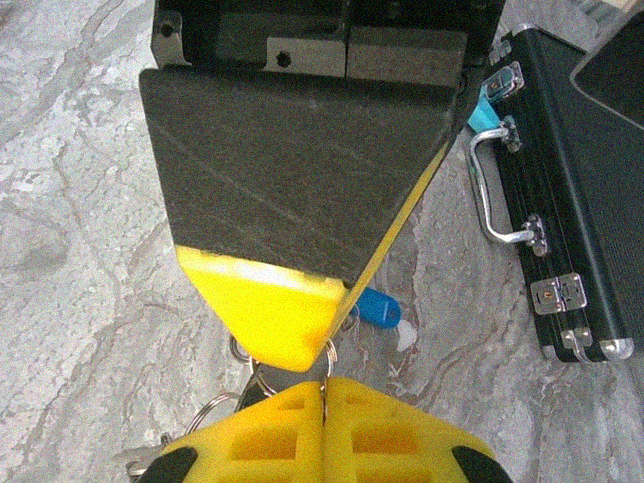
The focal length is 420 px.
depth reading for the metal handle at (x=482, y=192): 35.4 cm.
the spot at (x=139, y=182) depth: 22.2 cm.
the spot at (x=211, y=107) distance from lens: 7.4 cm.
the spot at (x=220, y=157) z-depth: 7.5 cm.
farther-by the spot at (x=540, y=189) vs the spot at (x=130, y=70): 10.5 cm.
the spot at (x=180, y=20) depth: 8.2 cm.
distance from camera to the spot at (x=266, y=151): 7.3 cm.
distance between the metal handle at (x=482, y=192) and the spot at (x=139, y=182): 27.0 cm.
